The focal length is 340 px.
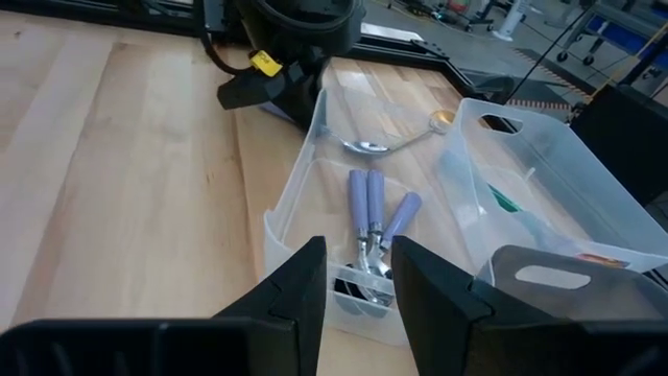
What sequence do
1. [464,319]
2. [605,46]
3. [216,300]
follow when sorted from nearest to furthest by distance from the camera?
[464,319], [216,300], [605,46]

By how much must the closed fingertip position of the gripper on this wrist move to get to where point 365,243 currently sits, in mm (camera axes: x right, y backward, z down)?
(18, -176, 27)

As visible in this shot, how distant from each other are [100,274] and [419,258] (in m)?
0.223

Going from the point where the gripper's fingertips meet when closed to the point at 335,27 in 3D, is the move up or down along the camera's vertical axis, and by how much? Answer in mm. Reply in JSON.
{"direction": "up", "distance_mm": 160}

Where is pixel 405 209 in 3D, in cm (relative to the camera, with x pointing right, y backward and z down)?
(7.2, -32.8, 1.9)

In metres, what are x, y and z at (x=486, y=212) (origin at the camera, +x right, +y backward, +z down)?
(0.165, -0.359, 0.024)

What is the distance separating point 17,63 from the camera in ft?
1.120

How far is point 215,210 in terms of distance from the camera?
0.280 meters

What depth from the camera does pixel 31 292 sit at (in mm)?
202

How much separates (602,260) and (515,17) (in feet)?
15.456

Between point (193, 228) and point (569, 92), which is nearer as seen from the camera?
point (193, 228)

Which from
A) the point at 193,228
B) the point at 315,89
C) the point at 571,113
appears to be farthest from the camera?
the point at 571,113

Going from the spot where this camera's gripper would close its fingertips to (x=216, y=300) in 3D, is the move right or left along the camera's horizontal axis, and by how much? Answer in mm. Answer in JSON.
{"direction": "left", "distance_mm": 89}

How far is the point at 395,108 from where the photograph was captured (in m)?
0.485

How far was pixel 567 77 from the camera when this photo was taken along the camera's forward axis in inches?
135.44

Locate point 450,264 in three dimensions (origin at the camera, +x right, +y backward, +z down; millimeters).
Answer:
(29, -84, 19)

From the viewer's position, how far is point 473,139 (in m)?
0.469

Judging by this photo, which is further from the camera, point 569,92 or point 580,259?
point 569,92

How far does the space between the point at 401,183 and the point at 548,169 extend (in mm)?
194

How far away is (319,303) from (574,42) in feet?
16.424

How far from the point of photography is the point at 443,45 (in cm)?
327.7

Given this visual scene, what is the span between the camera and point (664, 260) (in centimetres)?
26.5

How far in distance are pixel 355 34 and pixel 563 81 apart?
157.93 inches

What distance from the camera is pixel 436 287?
0.074 meters

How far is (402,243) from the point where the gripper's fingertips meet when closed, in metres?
0.014

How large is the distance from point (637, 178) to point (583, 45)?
2.864m
